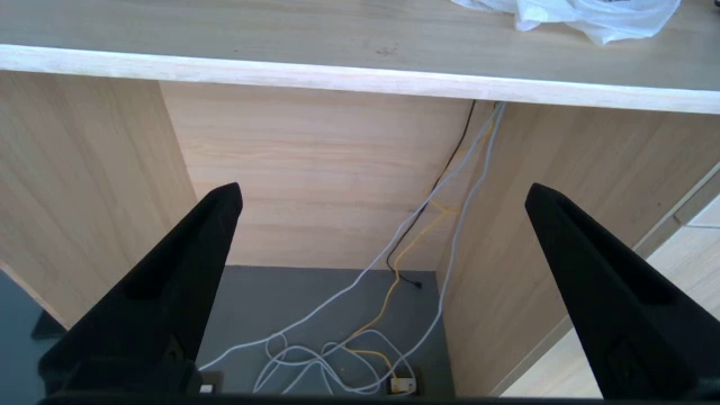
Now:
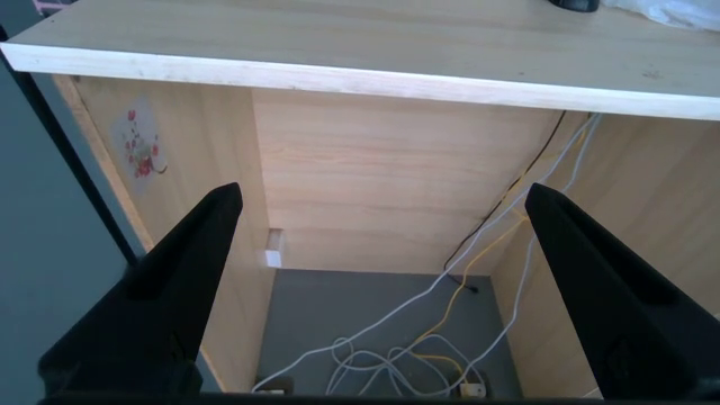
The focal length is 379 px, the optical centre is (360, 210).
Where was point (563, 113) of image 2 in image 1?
[473, 103]
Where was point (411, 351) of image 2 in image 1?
[344, 346]
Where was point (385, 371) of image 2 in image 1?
[316, 366]
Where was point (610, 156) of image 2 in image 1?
[513, 147]
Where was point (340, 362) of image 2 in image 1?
[271, 357]
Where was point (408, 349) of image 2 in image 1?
[342, 344]
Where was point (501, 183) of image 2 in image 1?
[426, 177]
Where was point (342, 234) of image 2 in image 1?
[278, 229]
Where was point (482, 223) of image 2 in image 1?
[415, 217]
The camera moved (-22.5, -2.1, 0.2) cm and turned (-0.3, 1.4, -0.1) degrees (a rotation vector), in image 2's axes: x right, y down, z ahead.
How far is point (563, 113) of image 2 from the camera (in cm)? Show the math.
In image 1: (473, 103)
Lens distortion: small
With the camera's turn undone = (473, 103) rotated by (0.3, -1.4, 0.1) degrees = (463, 102)
Disparity in x = 463 - 563 = -100 px
Pixels from centre = 463 - 360 = 103 px
Depth = (focal length · move right - pixels from centre · move ahead) / disparity = (379 · (-22.5) - 103 · 0.2) / (-100) = (-8527.5 - 20.6) / (-100) = -8548.1 / (-100) = 85.5 cm
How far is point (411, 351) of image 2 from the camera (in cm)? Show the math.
In image 1: (344, 346)
Lens distortion: small
With the camera's turn undone = (344, 346) rotated by (0.3, -1.4, 0.1) degrees = (335, 344)
Disparity in x = 335 - 411 = -76 px
Pixels from centre = 335 - 360 = -25 px
Depth = (focal length · move right - pixels from centre · move ahead) / disparity = (379 · (-22.5) - (-25) · 0.2) / (-76) = (-8527.5 - (-5)) / (-76) = -8522.5 / (-76) = 112.1 cm
